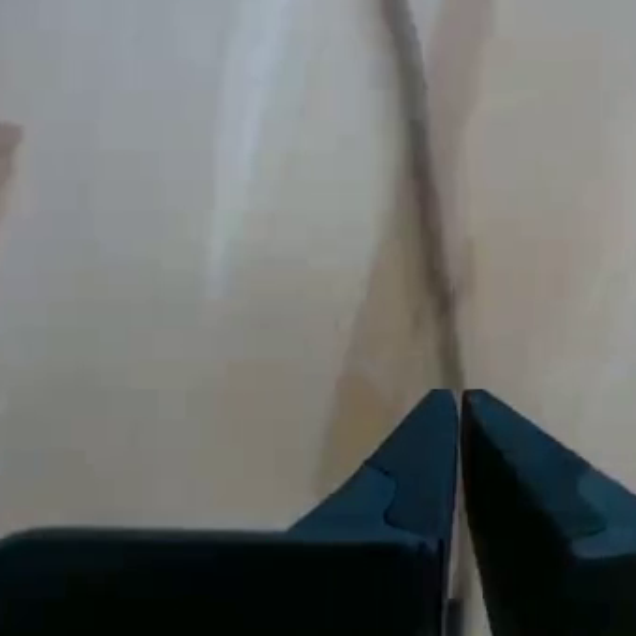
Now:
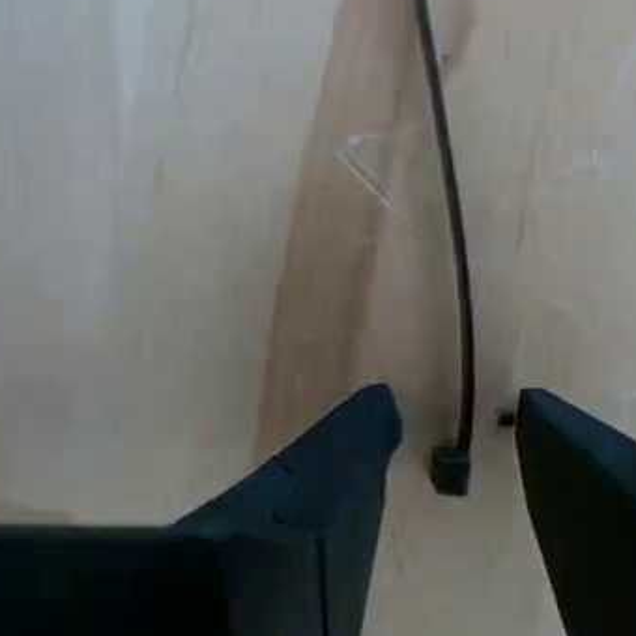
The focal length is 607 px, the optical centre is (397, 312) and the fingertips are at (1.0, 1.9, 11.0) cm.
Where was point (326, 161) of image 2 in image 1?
[359, 369]
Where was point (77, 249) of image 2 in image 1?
[160, 447]
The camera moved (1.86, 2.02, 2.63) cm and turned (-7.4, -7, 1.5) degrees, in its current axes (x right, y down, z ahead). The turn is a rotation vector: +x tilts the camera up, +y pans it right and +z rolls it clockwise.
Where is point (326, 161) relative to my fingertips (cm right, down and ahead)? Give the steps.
Same point in image 1: (359, 369)
Lens distortion: small
Without the rotation = (359, 369) rotated by (7.4, 7, -1.5) degrees = (434, 290)
Disparity in y = 290 - 161 = 129 px
Pixels from centre = 290 - 312 = -22 px
Depth = (focal length * move down - pixels from centre * move ahead) / disparity = (607 * 2.02 - (-22) * 2.63) / 129 = (1226.14 - (-57.86)) / 129 = 1284 / 129 = 10.0 cm
Right of the camera = (x - centre x) * depth / focal length = (326 - 397) * 10.0 / 607 = -1.2 cm
Down from the camera = (y - centre y) * depth / focal length = (161 - 312) * 10.0 / 607 = -2.5 cm
Offset = (right, down, depth) - fingertips = (-1.2, -2.5, 10.0) - (1.0, 1.9, 11.0) = (-2.2, -4.4, -1.0) cm
Between the fingers? no
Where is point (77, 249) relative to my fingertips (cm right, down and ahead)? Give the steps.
Same point in image 1: (160, 447)
Lens distortion: small
Without the rotation = (160, 447) rotated by (7.4, 7, -1.5) degrees = (248, 368)
Disparity in x = 248 - 77 = 171 px
Pixels from centre = 248 - 397 = -149 px
Depth = (focal length * move right - pixels from centre * move ahead) / disparity = (607 * 1.86 - (-149) * 2.63) / 171 = (1129.02 - (-391.87)) / 171 = 1520.89 / 171 = 8.9 cm
Right of the camera = (x - centre x) * depth / focal length = (77 - 397) * 8.9 / 607 = -4.7 cm
Down from the camera = (y - centre y) * depth / focal length = (249 - 312) * 8.9 / 607 = -0.9 cm
Offset = (right, down, depth) - fingertips = (-4.7, -0.9, 8.9) - (1.0, 1.9, 11.0) = (-5.7, -2.8, -2.1) cm
Between the fingers? no
